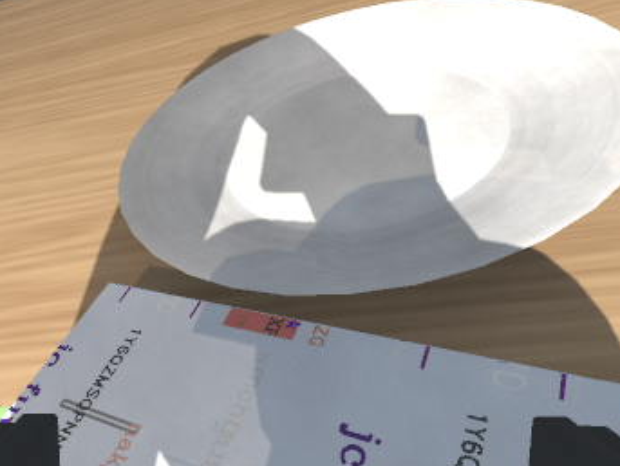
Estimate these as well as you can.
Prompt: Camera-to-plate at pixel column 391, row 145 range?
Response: 0.260 meters.

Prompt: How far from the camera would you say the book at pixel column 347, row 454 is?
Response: 0.139 meters.

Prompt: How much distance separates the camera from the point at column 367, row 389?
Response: 0.152 meters.

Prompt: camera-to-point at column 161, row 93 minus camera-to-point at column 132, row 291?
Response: 0.175 meters.

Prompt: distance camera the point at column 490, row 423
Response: 0.139 meters.

